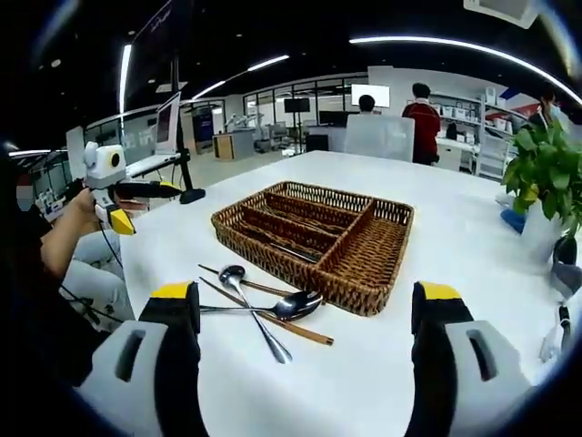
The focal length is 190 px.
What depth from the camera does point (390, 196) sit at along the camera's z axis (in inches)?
21.04

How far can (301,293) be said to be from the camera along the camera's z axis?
22.4 cm

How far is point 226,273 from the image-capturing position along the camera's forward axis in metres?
0.275

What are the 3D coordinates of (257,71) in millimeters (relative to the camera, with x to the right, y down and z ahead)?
(-1222, -3711, 4407)

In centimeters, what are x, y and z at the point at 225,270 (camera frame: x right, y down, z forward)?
(-12.2, 10.9, 28.2)

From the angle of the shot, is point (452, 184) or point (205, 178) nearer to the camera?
point (452, 184)

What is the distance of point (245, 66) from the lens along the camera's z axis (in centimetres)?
390.6

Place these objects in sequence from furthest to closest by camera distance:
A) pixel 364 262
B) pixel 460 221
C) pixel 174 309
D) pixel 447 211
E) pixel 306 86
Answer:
pixel 306 86
pixel 447 211
pixel 460 221
pixel 364 262
pixel 174 309

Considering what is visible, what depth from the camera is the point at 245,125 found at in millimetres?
5200

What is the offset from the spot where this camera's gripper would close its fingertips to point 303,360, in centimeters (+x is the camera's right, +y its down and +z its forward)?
(-0.9, 11.5, 3.1)

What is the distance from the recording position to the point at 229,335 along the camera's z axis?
0.185m

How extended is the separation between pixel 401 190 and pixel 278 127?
16.818 ft

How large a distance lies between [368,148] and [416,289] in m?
1.135

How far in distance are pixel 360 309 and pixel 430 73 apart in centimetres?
510.3

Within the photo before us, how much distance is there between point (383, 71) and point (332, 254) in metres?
5.195

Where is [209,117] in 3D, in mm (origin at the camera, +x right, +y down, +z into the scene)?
(-2942, -2748, 5261)

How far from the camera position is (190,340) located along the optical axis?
60 mm

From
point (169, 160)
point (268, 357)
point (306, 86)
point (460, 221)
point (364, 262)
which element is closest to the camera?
point (268, 357)

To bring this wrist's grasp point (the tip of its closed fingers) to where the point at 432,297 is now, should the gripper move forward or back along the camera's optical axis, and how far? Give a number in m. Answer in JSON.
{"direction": "back", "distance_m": 0.056}

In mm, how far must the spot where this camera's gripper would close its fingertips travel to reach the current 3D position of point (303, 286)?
139

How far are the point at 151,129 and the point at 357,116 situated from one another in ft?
19.143

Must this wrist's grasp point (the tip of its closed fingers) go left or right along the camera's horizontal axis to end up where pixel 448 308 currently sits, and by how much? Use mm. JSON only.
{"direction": "right", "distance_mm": 57}

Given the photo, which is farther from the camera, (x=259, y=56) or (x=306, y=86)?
(x=306, y=86)

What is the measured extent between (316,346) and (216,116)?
6.594m

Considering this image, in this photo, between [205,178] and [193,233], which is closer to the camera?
[193,233]

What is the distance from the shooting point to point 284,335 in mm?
190

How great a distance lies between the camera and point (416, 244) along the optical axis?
1.073 feet
